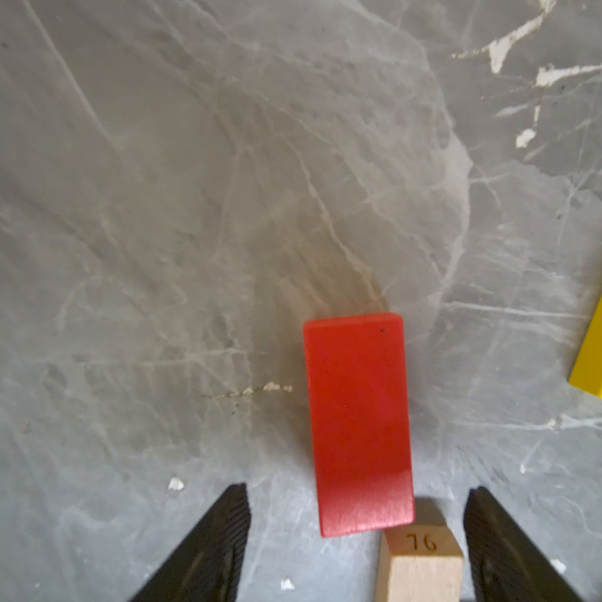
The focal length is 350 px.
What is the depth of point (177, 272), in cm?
10.9
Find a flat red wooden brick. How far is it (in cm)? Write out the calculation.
Position in the image: (357, 421)
Edge pixels: (352, 316), (371, 531)
Apparent span = √((371 - 352)² + (531 - 316)²) = 216 px
True span ≈ 6.1 cm
Depth = focal length × true span / apparent span = 350 × 6.1 / 216 = 9.9 cm
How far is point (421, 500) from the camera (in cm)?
12.5
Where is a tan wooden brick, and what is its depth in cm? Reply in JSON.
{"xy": [420, 580], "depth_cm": 11.1}
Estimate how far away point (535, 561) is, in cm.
6.9
